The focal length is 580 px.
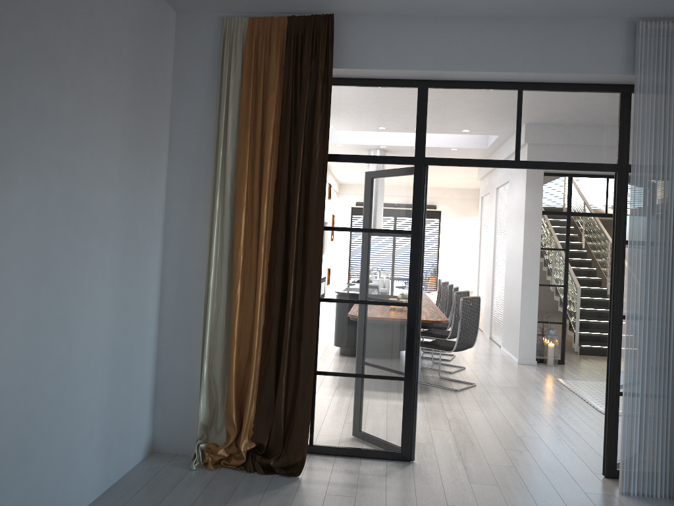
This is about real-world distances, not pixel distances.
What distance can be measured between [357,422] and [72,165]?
255 cm

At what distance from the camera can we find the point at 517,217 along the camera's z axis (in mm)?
8648

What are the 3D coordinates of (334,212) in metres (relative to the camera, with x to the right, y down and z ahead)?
(-0.02, -0.18, 4.20)

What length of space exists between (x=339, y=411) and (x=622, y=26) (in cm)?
324

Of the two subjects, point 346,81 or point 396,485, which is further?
point 346,81

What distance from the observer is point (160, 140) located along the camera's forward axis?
155 inches

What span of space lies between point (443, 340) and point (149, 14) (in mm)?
4791

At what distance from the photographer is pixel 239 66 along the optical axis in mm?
4024

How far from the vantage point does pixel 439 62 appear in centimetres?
394

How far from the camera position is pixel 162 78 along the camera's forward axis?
3.94m

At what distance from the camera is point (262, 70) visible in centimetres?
398

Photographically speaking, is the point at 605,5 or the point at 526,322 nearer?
the point at 605,5

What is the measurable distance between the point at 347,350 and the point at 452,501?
47.2 inches

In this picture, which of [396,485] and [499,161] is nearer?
[396,485]

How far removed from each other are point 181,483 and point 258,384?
29.5 inches

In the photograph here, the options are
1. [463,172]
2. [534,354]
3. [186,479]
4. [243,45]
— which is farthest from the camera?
[463,172]

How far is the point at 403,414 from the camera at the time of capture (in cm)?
411

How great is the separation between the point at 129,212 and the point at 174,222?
56 centimetres

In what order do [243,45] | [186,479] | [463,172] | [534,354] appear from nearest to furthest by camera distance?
[186,479], [243,45], [534,354], [463,172]

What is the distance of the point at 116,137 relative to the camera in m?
3.33

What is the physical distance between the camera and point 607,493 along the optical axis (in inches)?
147

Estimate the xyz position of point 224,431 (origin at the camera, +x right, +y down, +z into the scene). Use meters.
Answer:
(-0.76, 1.31, 3.95)

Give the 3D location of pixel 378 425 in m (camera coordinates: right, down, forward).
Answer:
(0.29, 1.33, 4.14)
